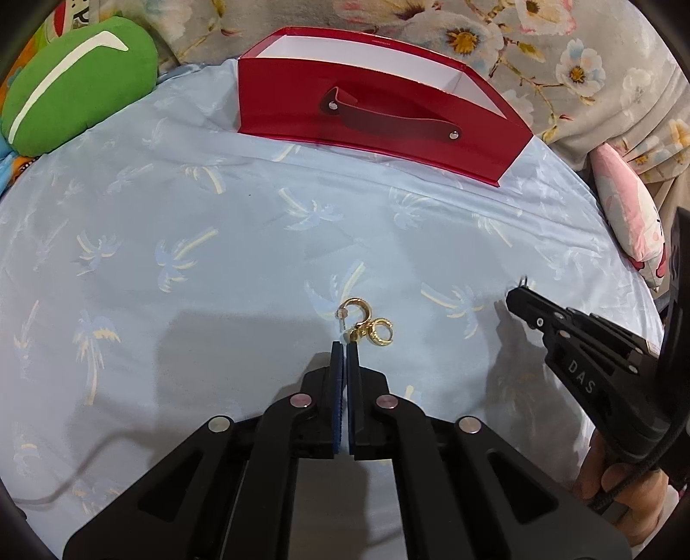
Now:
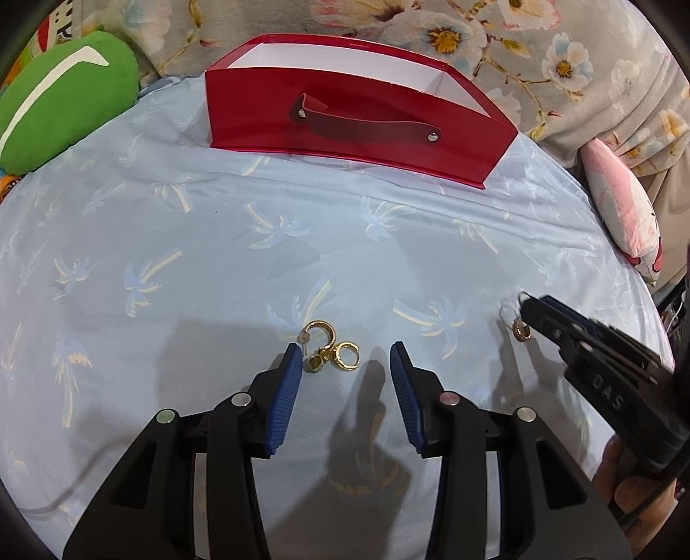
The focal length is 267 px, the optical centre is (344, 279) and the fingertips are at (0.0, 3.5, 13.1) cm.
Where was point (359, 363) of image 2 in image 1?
[392, 338]
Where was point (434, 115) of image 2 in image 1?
[454, 114]
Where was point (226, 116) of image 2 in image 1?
[256, 104]
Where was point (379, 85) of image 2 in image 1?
[404, 83]
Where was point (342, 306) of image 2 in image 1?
[375, 286]
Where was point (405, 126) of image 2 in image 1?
[429, 124]
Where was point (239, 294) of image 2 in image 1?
[277, 272]
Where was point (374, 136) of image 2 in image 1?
[399, 131]
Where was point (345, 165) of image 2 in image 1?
[370, 157]
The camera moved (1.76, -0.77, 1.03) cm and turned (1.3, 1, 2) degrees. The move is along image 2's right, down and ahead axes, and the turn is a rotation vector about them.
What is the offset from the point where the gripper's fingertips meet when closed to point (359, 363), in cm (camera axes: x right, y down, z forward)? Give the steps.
Match in image 1: (392, 338)
Lens distortion: small
Corrected for the turn = (392, 338) rotated by (-1.3, -1, -2) degrees = (390, 343)
Disparity in x = 390 − 359 = 31 px
Pixels from centre = 390 − 344 = 46 px
Depth = (focal length × move right − pixels from centre × move ahead) / disparity = (267 × 1.76 − 46 × 1.03) / 31 = (469.92 − 47.38) / 31 = 422.54 / 31 = 13.6 cm
Right of the camera = (x − centre x) × depth / focal length = (359 − 344) × 13.6 / 267 = 0.8 cm
Down from the camera = (y − centre y) × depth / focal length = (363 − 279) × 13.6 / 267 = 4.3 cm
From the fingertips = (right, down, depth) − fingertips = (0.8, 4.3, 13.6) − (0.0, 3.5, 13.1) = (0.8, 0.8, 0.5) cm
Between the fingers? maybe
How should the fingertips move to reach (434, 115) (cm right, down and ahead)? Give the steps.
Match in image 1: (454, 114)
Lens distortion: too large to triangulate
Depth ≈ 20.9 cm
Right of the camera ≈ 8.5 cm
Down from the camera ≈ -15.7 cm
From the fingertips = (right, down, depth) − fingertips = (8.5, -15.7, 20.9) − (0.0, 3.5, 13.1) = (8.5, -19.2, 7.8) cm
Between the fingers? no
